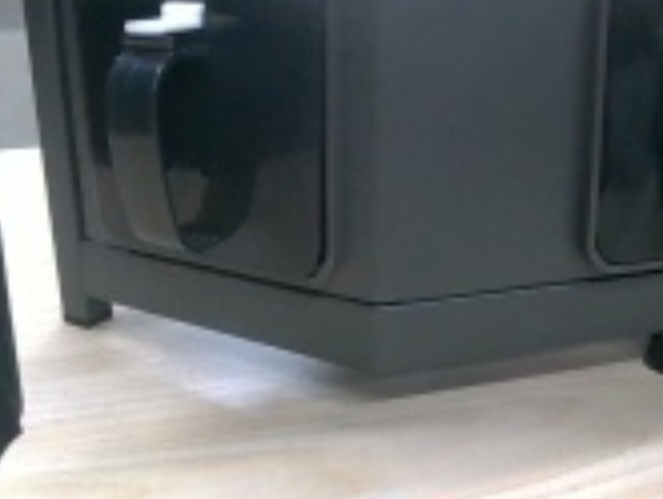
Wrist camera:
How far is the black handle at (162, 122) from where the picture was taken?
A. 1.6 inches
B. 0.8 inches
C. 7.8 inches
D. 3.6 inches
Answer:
C. 7.8 inches
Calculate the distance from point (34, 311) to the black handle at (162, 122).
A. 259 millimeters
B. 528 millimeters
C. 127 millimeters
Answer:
C. 127 millimeters
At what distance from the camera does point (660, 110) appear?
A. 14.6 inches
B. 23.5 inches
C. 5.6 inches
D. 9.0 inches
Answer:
D. 9.0 inches
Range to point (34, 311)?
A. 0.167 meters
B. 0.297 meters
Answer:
B. 0.297 meters
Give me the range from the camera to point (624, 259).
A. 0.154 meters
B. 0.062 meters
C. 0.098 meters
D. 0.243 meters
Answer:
D. 0.243 meters
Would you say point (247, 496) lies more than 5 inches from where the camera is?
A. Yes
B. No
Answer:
A. Yes
